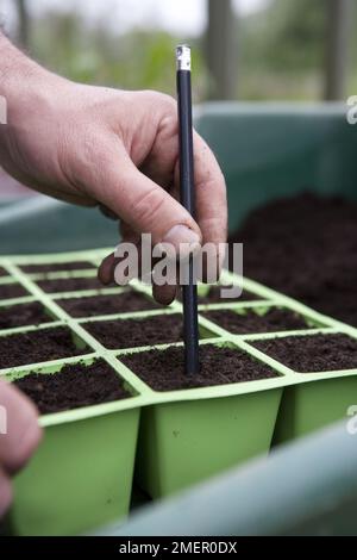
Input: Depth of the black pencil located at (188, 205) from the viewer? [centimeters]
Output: Roughly 55.8 centimetres.
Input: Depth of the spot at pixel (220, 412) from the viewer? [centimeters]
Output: Roughly 52.6 centimetres.
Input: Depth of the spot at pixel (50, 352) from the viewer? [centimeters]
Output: Roughly 59.9 centimetres.
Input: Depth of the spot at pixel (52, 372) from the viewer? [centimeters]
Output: Roughly 55.9 centimetres.
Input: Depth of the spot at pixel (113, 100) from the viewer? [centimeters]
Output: Roughly 60.1 centimetres.
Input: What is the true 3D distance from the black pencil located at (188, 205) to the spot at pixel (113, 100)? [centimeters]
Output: Roughly 8.7 centimetres.
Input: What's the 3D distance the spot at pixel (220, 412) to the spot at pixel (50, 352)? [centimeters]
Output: Roughly 12.2 centimetres.
